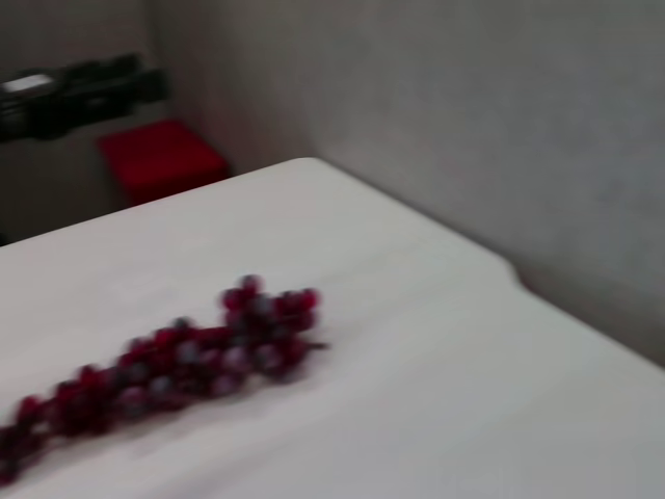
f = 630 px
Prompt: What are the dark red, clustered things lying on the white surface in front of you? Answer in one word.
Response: Grapes

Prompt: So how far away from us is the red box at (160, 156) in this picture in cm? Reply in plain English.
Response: Measured from the camera, the red box at (160, 156) is 124.8 cm away.

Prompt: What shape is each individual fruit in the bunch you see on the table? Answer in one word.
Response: Round

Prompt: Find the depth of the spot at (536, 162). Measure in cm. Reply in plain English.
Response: The spot at (536, 162) lies at roughly 55.2 cm from the camera.

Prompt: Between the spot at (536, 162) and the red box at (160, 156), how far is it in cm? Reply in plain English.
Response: Taking depth into account, the red box at (160, 156) and the spot at (536, 162) are 87.9 cm apart.

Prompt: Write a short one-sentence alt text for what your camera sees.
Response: A blurry view of a bunch of dark red grapes lying on a white table beside a grey wall.

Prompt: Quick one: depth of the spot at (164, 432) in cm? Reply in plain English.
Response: The spot at (164, 432) lies at roughly 45.9 cm from the camera.

